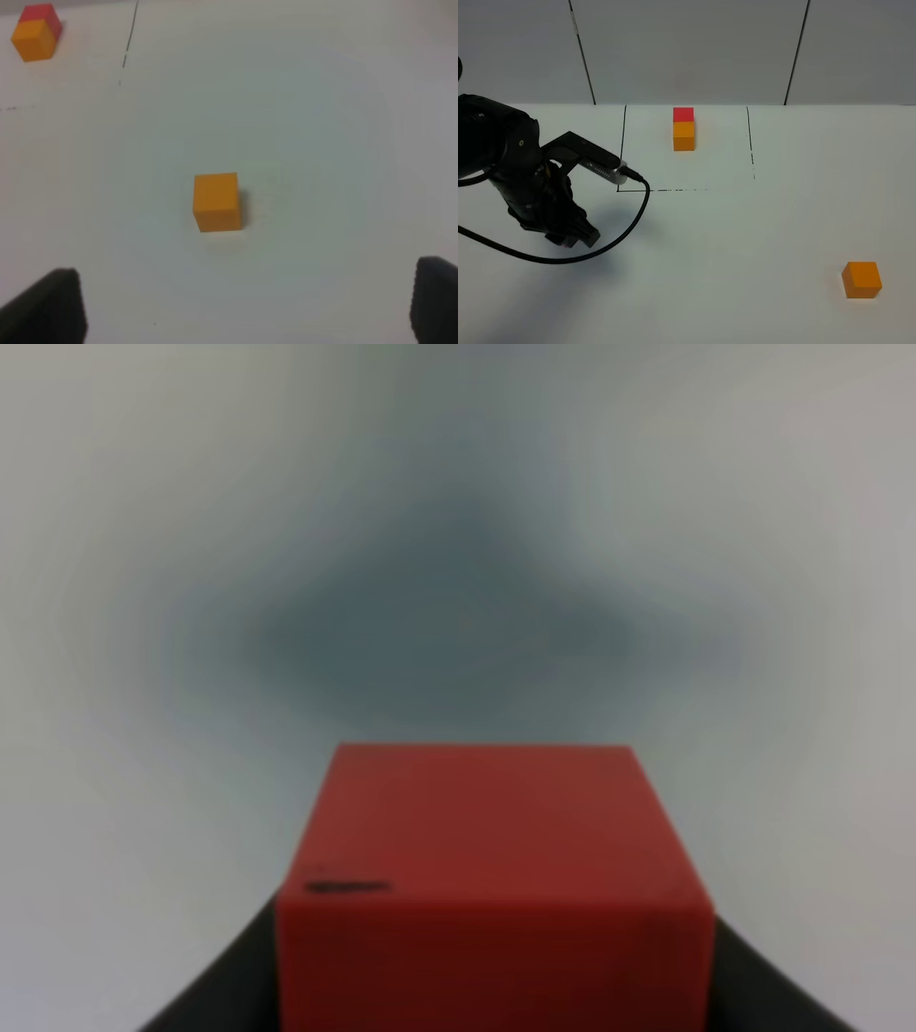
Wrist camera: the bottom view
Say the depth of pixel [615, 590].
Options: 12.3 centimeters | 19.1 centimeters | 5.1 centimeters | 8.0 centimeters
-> 19.1 centimeters
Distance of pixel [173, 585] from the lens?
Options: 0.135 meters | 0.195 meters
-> 0.195 meters
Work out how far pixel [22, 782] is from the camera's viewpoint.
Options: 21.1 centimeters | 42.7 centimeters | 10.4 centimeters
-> 21.1 centimeters
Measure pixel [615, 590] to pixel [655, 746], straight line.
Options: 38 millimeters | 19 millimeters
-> 38 millimeters
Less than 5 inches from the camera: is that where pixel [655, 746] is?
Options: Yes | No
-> No
